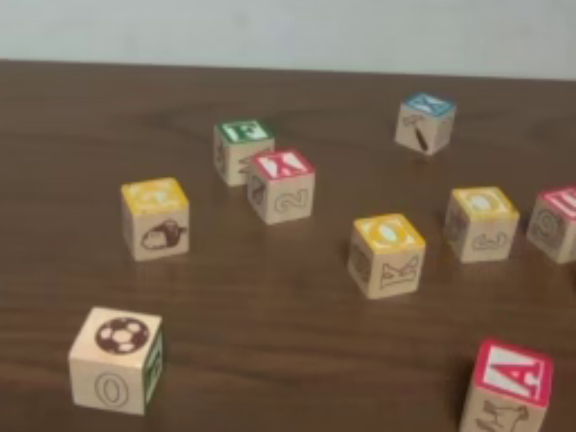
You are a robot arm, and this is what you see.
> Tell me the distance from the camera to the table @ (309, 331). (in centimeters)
35.6 centimeters
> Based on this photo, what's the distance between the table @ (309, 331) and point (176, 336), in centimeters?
6.3 centimeters
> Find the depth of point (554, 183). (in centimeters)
49.1 centimeters
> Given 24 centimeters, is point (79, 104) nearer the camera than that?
no
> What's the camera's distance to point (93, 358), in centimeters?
29.0 centimeters
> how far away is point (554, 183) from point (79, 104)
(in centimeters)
34.4 centimeters
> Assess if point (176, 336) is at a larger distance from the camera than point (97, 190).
no
